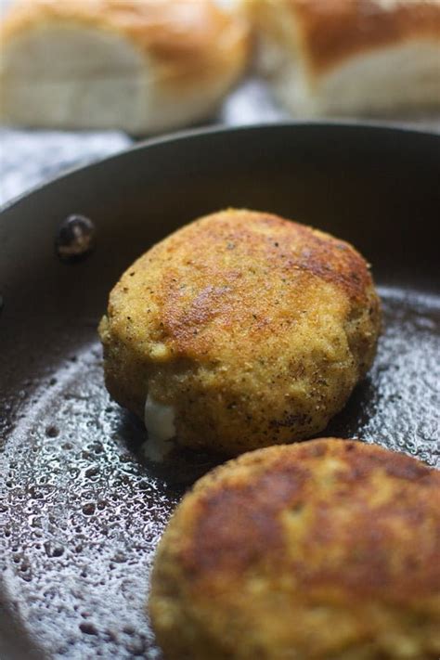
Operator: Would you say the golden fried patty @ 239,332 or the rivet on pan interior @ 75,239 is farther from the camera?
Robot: The rivet on pan interior is more distant.
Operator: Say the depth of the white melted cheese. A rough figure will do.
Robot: I'd say 35 cm.
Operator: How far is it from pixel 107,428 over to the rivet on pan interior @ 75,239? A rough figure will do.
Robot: About 7 cm apart.
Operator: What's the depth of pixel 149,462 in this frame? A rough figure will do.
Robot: Around 36 cm.
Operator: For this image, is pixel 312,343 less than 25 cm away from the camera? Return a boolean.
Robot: false
